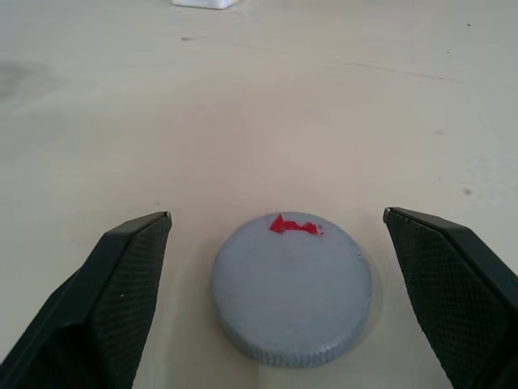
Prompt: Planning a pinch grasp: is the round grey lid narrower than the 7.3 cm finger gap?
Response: yes

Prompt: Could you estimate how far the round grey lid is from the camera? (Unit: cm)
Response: 8.6

